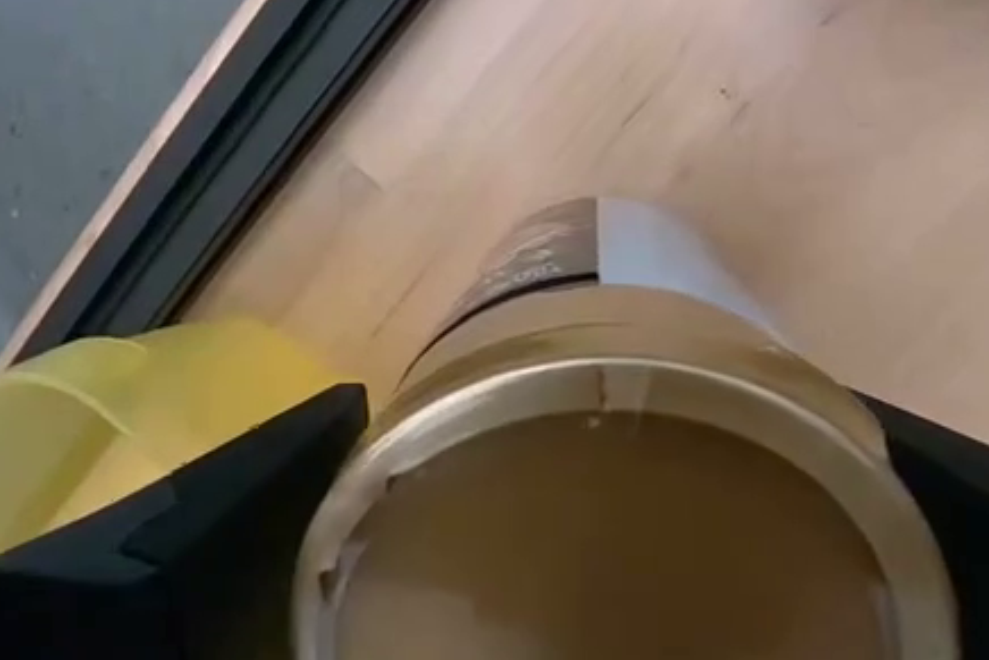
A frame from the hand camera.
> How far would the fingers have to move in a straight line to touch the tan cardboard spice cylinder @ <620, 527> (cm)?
4.3cm
